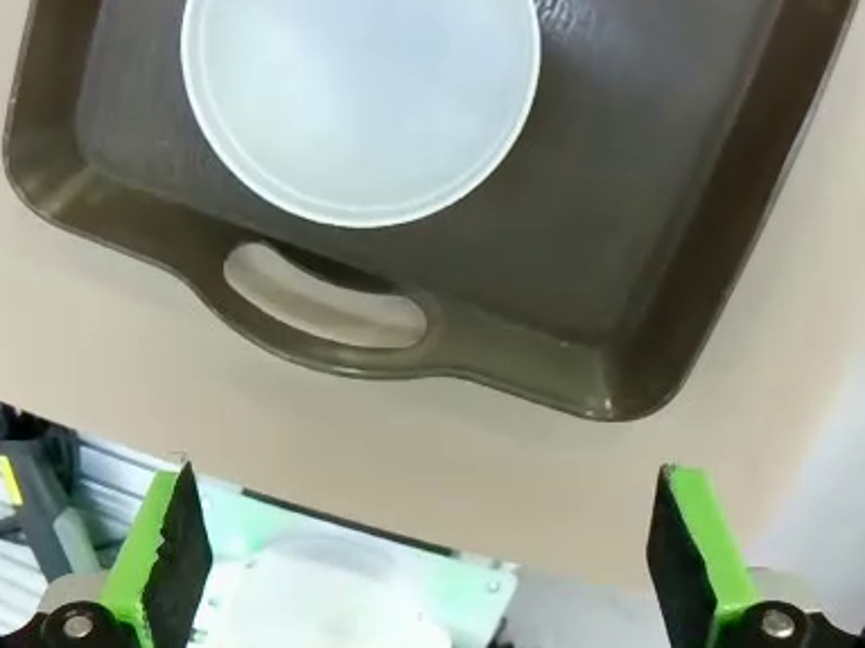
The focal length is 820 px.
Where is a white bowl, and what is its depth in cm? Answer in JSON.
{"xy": [364, 44], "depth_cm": 29.2}
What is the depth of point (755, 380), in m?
0.334
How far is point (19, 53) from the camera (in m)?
0.283
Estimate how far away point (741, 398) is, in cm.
33.8
